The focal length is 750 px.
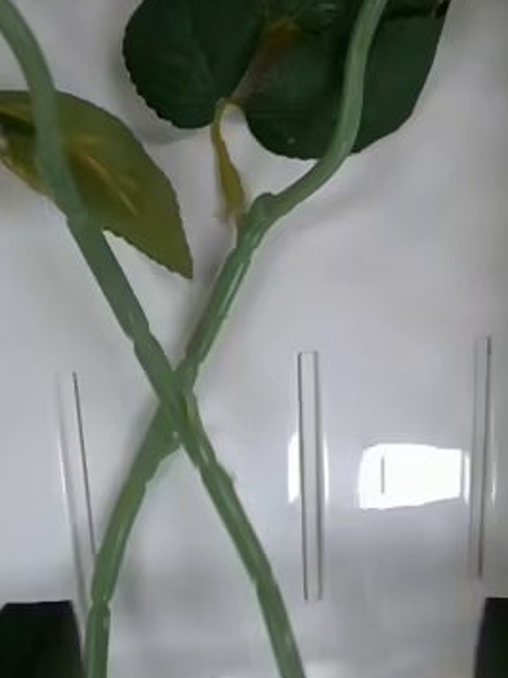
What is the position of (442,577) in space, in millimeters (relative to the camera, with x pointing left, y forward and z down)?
(-53, 218, 66)

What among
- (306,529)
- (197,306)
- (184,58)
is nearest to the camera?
(184,58)

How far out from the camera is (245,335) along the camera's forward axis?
18.6 cm

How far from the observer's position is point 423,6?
147 millimetres

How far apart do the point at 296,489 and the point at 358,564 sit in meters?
0.030

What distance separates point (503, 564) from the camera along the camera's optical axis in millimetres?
219

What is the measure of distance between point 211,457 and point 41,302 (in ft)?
0.190

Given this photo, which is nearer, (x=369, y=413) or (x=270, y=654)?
(x=369, y=413)

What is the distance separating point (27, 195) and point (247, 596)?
121 mm

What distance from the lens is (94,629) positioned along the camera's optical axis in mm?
206

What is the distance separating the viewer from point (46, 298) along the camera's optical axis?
0.583 ft

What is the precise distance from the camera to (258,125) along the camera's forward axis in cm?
16.2

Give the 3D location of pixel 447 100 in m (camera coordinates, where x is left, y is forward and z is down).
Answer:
(-0.046, 0.172, -0.057)

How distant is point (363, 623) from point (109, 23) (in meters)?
0.172

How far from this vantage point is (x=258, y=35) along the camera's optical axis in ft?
0.481

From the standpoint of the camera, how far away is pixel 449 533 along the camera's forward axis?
0.700 feet

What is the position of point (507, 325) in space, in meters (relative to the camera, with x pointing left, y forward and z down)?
(-0.065, 0.194, -0.004)

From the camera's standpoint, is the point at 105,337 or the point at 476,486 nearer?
the point at 105,337

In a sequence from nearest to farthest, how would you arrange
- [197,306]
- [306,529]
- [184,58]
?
[184,58] → [197,306] → [306,529]

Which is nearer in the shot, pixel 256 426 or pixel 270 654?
pixel 256 426

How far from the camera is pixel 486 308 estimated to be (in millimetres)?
192

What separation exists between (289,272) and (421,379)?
0.046 metres

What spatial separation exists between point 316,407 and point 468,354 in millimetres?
42
